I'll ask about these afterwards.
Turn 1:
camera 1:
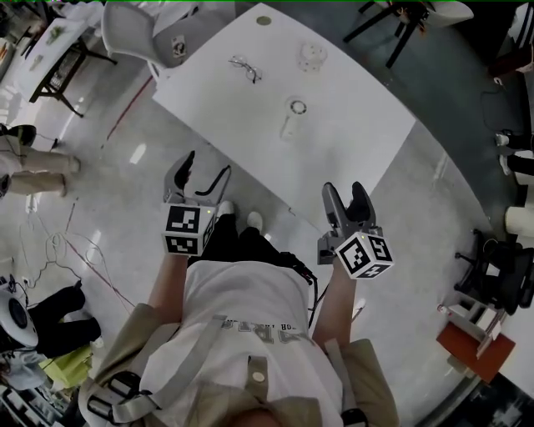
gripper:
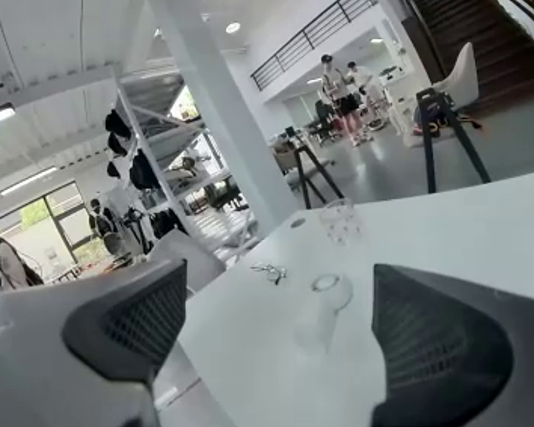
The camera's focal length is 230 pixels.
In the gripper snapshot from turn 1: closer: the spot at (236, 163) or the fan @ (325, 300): The fan @ (325, 300)
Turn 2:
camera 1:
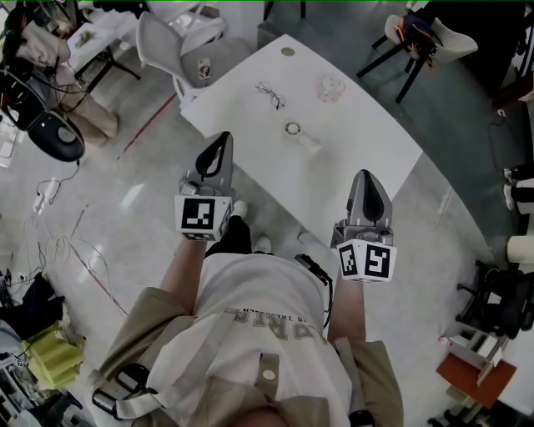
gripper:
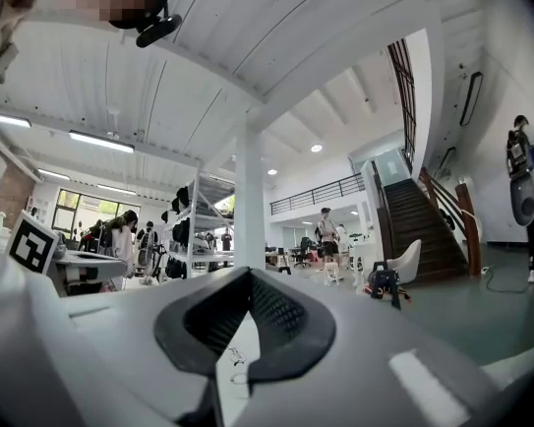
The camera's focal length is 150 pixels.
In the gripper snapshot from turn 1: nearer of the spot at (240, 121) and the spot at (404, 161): The spot at (240, 121)
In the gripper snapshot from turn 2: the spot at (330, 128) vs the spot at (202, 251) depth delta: 424 cm
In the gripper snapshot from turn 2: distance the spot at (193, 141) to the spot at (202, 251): 183 cm
